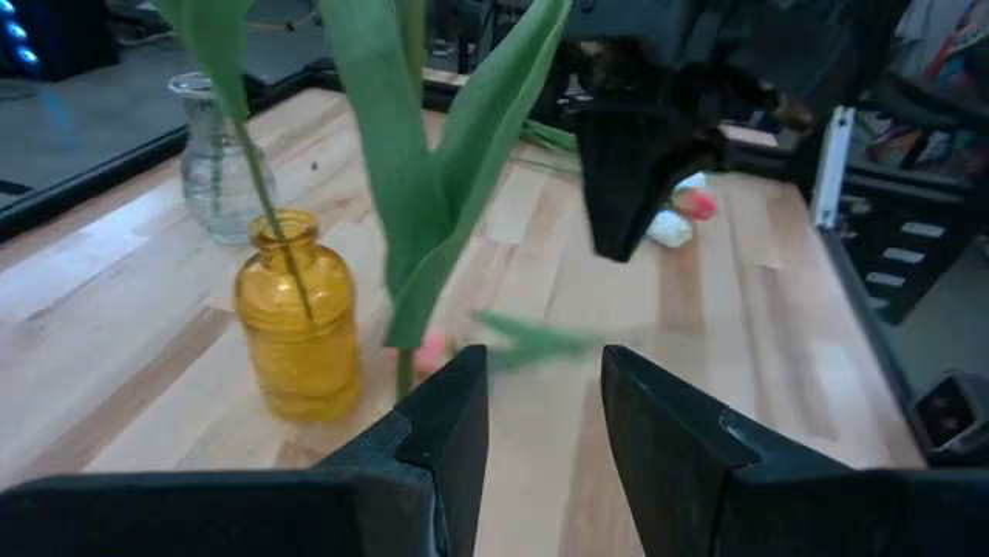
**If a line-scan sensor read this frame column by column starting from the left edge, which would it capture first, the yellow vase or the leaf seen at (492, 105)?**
The yellow vase

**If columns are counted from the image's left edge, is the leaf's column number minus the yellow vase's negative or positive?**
Positive

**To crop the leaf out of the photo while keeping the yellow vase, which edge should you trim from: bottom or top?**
Top

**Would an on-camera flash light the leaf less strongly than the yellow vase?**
No

